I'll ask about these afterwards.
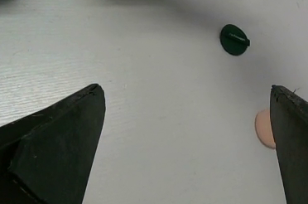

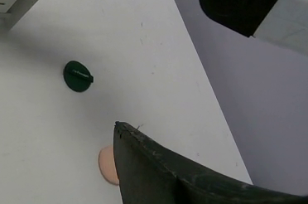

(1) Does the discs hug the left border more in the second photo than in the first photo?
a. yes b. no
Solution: a
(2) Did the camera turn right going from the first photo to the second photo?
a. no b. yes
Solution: b
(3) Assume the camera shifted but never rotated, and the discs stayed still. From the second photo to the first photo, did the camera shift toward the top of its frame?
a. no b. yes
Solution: a
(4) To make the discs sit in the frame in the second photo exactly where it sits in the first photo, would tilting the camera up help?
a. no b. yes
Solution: a
